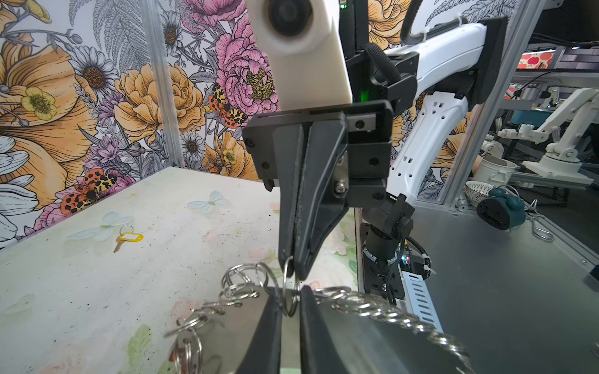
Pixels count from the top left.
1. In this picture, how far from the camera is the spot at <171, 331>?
The spot at <171, 331> sits about 30.7 centimeters away.
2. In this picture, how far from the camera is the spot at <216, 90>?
The spot at <216, 90> sits about 74.7 centimeters away.
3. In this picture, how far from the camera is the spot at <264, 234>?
The spot at <264, 234> sits about 51.4 centimeters away.
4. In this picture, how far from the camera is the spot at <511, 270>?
The spot at <511, 270> sits about 45.7 centimeters away.
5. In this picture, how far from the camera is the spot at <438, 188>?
The spot at <438, 188> sits about 67.8 centimeters away.
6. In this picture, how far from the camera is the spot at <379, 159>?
The spot at <379, 159> sits about 14.3 centimeters away.
